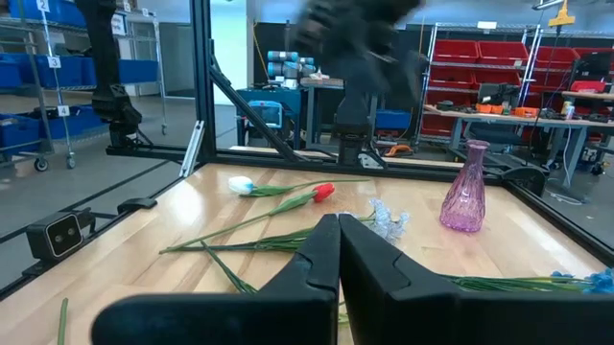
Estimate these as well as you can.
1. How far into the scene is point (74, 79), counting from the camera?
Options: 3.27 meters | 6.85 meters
3.27 meters
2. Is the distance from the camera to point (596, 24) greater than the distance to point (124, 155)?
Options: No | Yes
Yes
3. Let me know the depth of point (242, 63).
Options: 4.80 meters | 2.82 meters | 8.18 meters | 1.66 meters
4.80 meters
